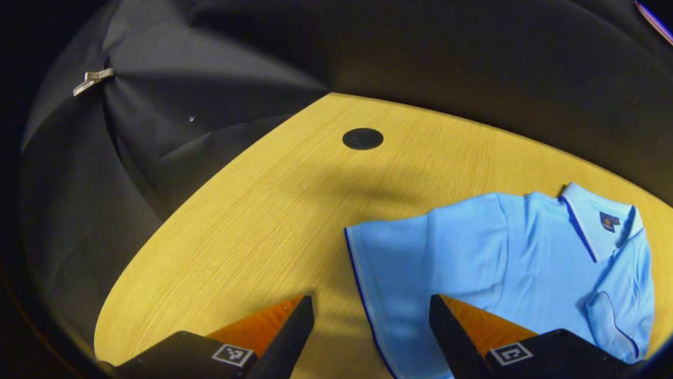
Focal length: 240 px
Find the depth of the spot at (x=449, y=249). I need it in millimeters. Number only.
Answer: 176
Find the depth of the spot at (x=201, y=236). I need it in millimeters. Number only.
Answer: 216
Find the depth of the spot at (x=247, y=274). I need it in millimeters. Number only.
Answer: 181
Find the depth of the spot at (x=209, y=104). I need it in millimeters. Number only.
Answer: 402
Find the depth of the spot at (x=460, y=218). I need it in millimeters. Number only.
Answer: 197
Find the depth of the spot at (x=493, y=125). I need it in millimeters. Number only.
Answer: 306
